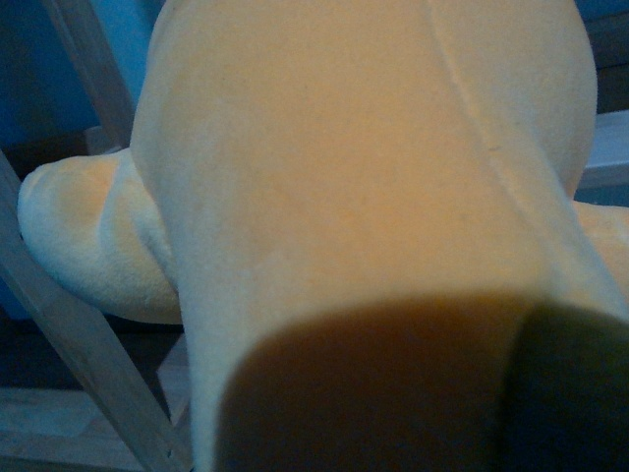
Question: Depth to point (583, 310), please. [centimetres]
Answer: 6.6 cm.

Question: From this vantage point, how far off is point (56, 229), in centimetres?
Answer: 9.7 cm.

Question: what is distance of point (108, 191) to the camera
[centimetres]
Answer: 9.9 cm.

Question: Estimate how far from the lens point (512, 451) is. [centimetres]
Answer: 6.6 cm.

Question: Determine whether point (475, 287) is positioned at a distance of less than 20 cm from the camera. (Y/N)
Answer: Y.

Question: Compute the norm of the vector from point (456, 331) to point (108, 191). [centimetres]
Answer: 8.8 cm.

